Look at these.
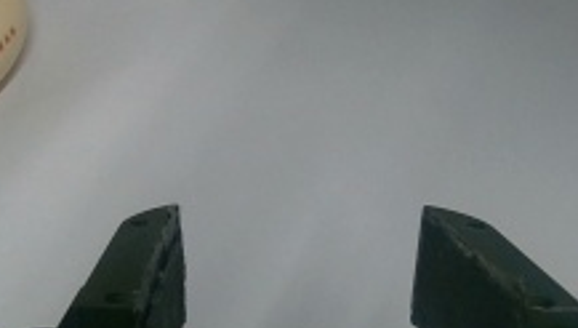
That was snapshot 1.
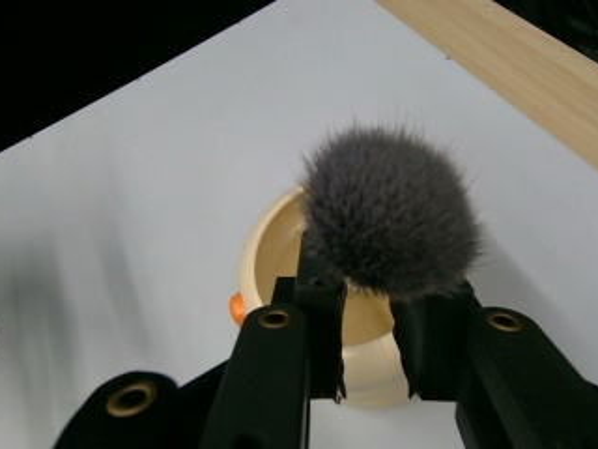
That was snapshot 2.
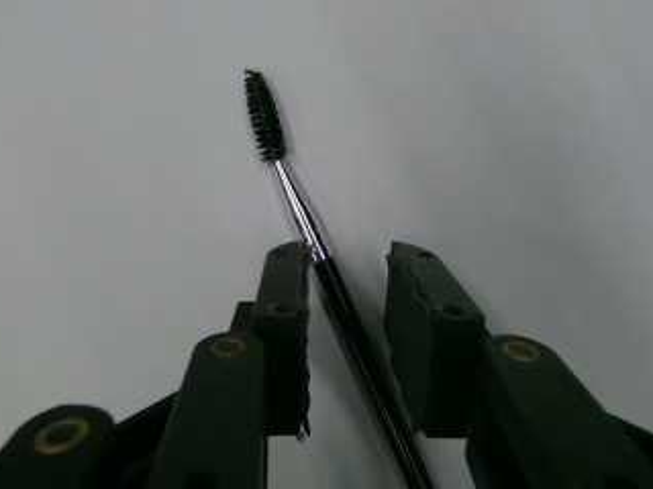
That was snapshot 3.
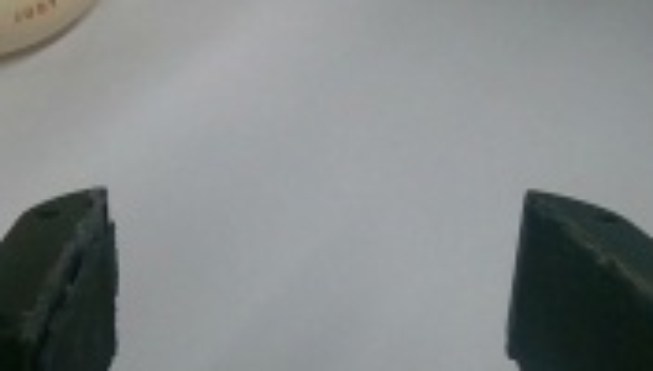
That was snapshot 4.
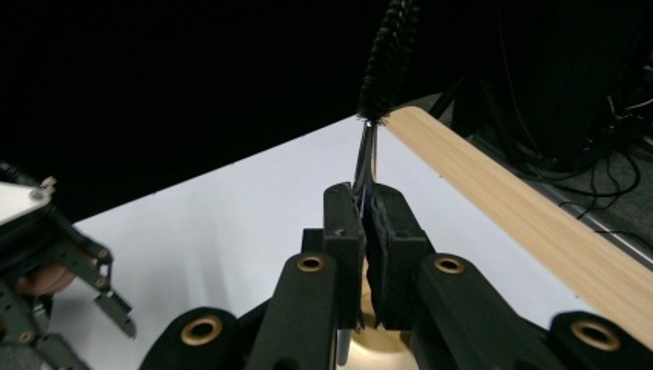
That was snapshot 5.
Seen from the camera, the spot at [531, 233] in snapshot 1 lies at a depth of 20.4 cm.
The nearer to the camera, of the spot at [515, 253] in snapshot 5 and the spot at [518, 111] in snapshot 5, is the spot at [515, 253] in snapshot 5.
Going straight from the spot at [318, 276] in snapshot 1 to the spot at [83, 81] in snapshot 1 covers 13.0 cm.
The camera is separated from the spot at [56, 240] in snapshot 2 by 36.2 cm.
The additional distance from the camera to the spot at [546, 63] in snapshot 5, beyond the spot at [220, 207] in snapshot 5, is 66.3 cm.
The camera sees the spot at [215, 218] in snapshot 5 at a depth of 45.9 cm.
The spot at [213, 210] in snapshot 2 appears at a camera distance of 33.1 cm.
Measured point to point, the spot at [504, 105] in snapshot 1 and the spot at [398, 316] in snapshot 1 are 10.4 cm apart.
